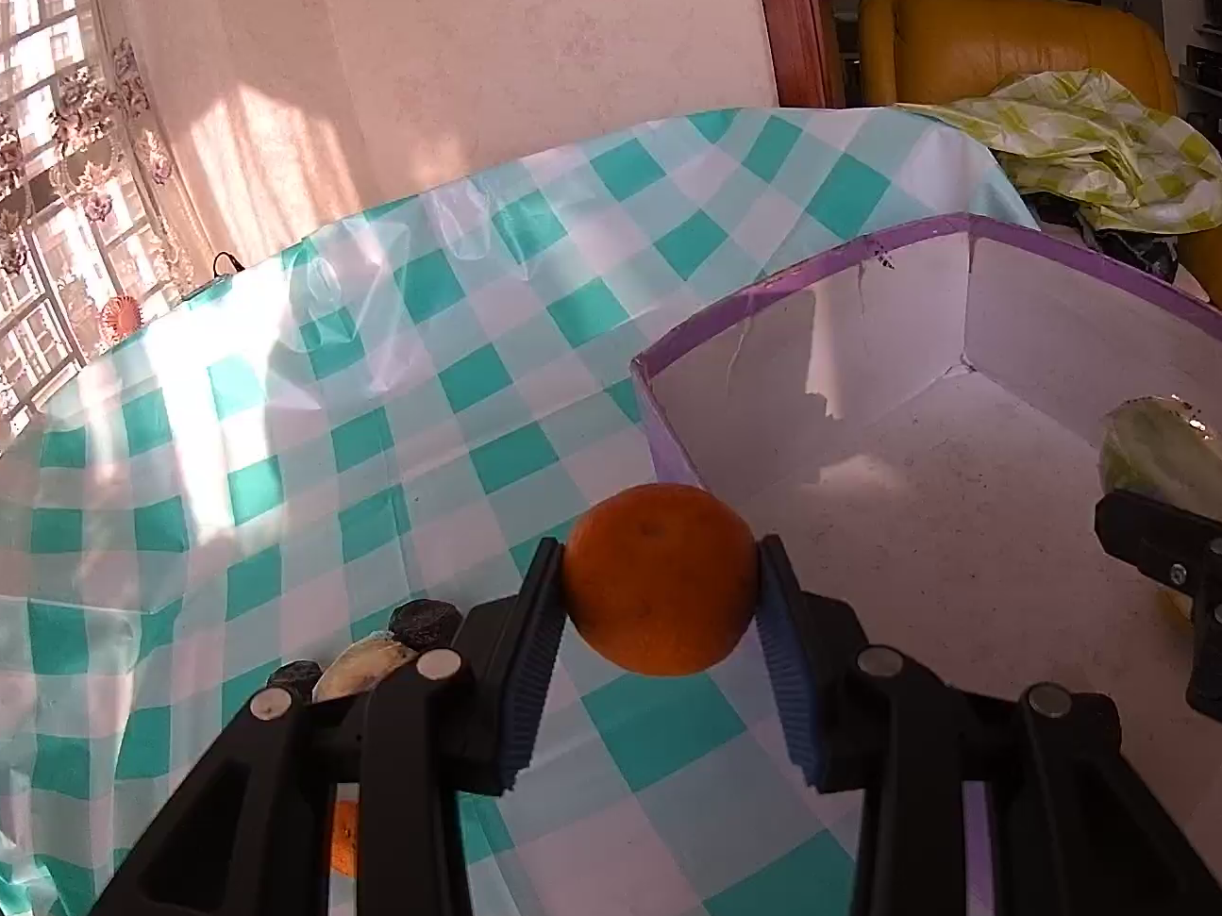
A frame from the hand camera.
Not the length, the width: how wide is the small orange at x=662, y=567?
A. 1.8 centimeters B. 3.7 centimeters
B

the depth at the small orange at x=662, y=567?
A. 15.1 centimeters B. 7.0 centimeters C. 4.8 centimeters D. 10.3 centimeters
D

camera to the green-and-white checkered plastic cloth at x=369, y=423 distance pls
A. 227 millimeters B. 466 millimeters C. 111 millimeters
B

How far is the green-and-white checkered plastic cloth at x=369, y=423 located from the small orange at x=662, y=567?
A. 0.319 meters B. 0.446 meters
B

